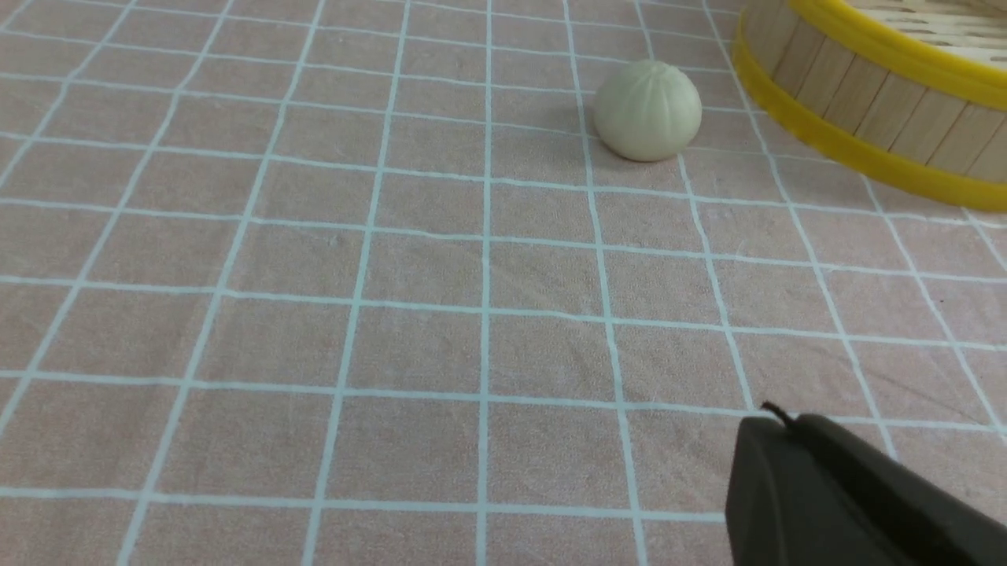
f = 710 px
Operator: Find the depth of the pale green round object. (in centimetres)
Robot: 32.9
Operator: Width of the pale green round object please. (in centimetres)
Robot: 4.7
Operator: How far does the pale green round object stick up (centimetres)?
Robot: 3.9
